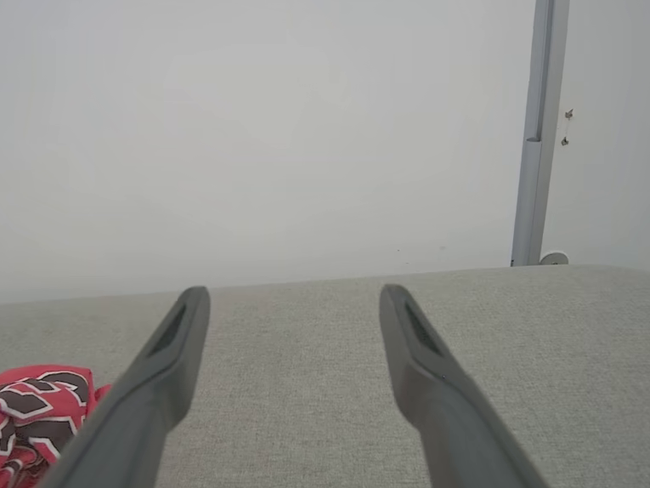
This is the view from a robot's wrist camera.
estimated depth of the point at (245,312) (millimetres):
440
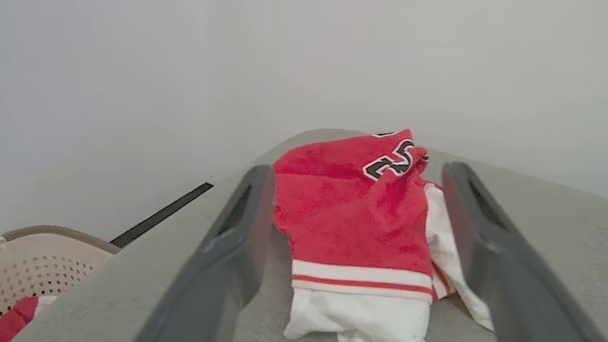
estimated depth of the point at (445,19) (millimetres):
593
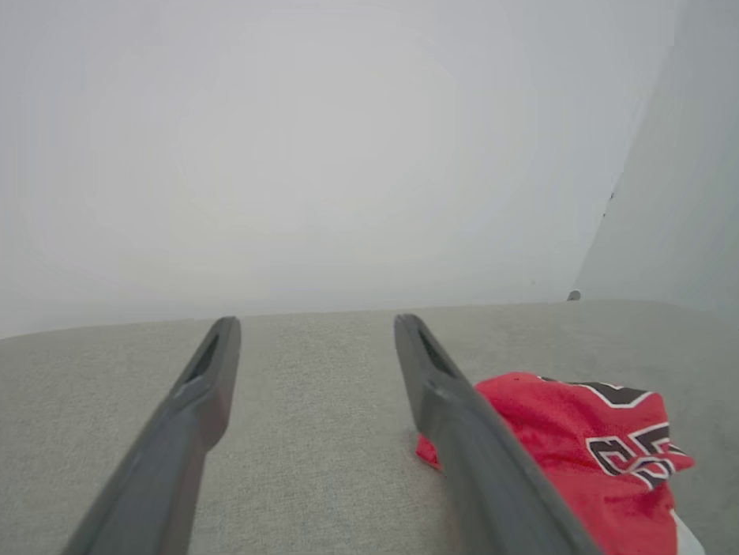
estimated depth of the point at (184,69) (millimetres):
437
